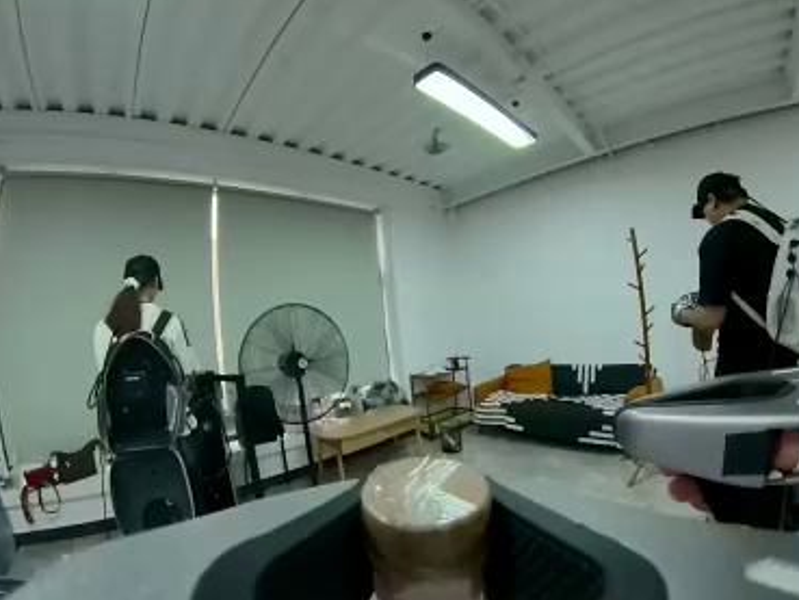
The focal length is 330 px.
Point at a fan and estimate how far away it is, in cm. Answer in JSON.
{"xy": [293, 349], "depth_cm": 204.9}
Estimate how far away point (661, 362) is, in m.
2.53
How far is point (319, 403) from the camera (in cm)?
212.9
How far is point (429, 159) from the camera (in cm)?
314.3
